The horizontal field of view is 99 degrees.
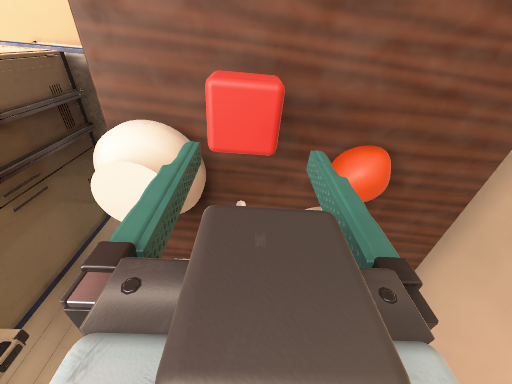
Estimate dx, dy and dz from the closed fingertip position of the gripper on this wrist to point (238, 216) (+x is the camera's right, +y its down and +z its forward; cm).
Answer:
(-0.3, 3.2, -11.9)

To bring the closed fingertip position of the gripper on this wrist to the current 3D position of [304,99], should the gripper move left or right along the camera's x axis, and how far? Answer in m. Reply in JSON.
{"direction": "right", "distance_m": 0.061}

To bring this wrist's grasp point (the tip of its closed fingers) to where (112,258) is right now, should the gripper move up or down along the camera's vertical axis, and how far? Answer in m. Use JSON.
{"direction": "down", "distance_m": 0.048}

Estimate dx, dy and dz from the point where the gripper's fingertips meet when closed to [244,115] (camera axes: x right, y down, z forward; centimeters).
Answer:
(-1.0, -4.2, 3.2)

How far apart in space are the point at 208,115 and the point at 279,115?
0.065 m

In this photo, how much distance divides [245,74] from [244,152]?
0.072 meters

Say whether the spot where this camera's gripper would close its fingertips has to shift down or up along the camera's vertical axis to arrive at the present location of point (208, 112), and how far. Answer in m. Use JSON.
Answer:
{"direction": "up", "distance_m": 0.045}

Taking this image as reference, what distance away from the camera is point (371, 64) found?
25.3 centimetres

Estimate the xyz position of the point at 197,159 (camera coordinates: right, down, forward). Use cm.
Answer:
(-4.0, -2.2, 15.2)

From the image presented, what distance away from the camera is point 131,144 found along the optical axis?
0.862ft

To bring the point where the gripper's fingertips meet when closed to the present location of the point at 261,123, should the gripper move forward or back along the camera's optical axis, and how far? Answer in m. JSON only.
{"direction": "forward", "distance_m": 0.037}

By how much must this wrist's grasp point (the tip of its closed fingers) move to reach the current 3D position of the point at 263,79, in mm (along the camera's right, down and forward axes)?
(7, -70, 23)

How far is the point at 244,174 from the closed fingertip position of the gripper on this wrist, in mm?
170

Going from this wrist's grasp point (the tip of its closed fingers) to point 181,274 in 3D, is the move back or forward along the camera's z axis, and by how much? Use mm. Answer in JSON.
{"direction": "back", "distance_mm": 107}

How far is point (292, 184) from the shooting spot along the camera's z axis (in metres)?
0.346

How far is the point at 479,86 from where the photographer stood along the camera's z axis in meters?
0.267

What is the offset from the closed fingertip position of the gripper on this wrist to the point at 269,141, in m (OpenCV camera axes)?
(0.014, -0.022, 0.047)

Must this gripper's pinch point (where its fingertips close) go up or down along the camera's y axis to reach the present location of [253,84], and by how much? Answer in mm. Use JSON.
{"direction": "up", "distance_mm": 64}

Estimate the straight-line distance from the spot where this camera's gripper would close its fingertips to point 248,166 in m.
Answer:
0.162

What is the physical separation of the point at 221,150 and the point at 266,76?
0.267 ft
